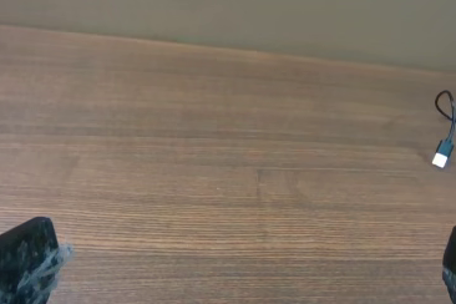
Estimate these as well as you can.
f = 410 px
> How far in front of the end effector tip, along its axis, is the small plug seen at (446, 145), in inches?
It's 12.5 inches.
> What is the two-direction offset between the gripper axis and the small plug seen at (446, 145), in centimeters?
Move the gripper 21.4 centimeters right and 17.6 centimeters down.
